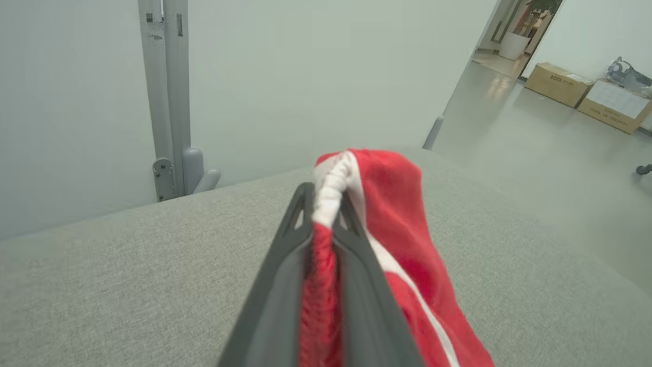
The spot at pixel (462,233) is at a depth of 40.0cm.
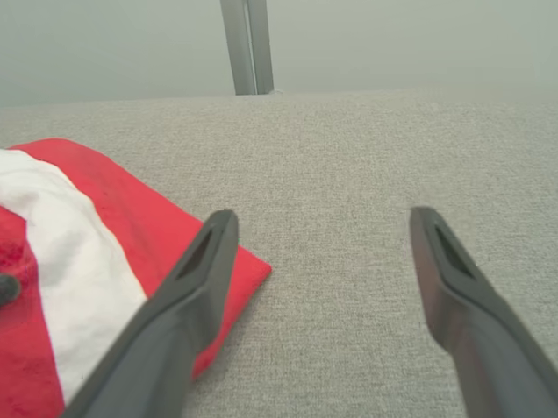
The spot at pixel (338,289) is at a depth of 23.6cm.
